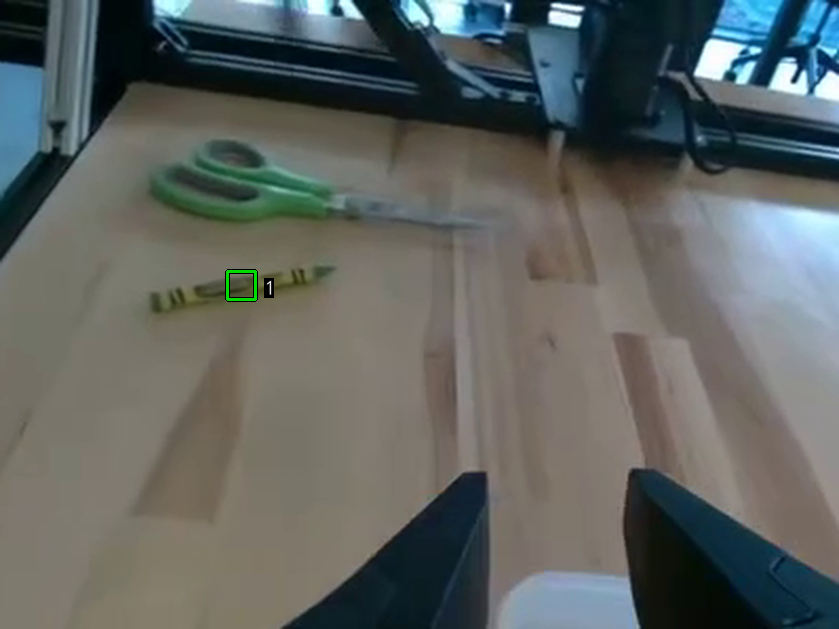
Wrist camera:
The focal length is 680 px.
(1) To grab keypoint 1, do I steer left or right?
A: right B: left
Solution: B
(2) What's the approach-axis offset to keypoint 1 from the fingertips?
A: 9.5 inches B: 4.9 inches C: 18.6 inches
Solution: A
